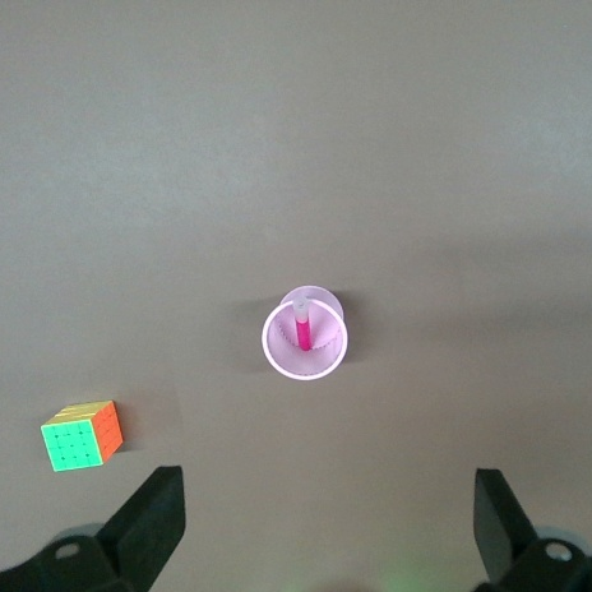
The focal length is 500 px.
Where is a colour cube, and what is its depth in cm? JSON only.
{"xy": [83, 434], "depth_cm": 58.0}
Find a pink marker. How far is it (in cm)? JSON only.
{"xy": [301, 305], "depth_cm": 51.4}
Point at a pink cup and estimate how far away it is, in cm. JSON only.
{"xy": [299, 364], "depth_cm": 57.3}
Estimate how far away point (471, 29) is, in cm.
55.5
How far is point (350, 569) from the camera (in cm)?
70.3
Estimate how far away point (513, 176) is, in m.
0.593
